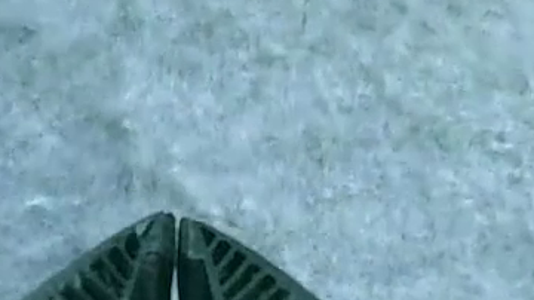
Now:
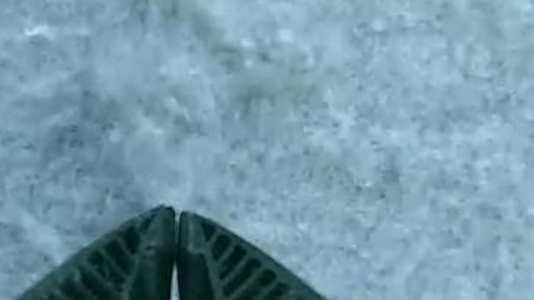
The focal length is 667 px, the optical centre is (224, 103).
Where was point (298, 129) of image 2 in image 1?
hidden
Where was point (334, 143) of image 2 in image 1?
hidden
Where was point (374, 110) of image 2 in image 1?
[326, 268]
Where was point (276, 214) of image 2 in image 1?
out of view
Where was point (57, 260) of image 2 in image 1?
out of view
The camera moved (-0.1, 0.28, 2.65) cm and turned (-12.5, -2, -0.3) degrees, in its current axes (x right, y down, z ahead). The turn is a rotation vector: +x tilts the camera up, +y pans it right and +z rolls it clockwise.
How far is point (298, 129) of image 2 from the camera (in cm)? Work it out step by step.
Same point in image 1: hidden, so can't triangulate
Depth ~ 13.9 cm
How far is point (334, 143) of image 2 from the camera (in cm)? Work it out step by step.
Same point in image 1: hidden, so can't triangulate
Depth ~ 13.9 cm
